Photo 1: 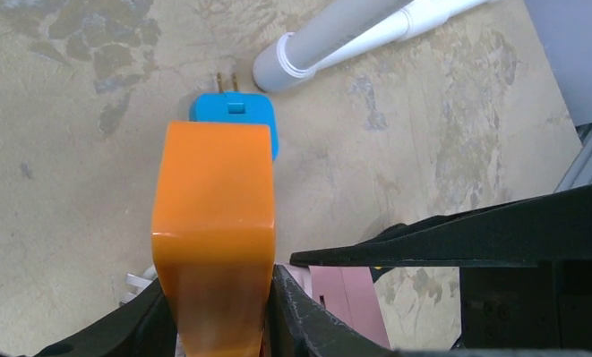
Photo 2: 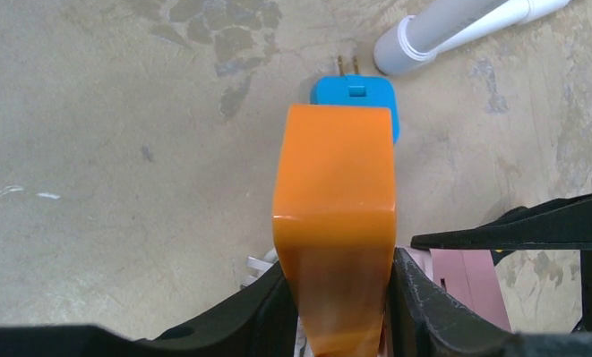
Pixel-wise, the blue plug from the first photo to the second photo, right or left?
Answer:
right
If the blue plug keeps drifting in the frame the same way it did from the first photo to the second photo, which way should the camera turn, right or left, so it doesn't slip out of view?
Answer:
right
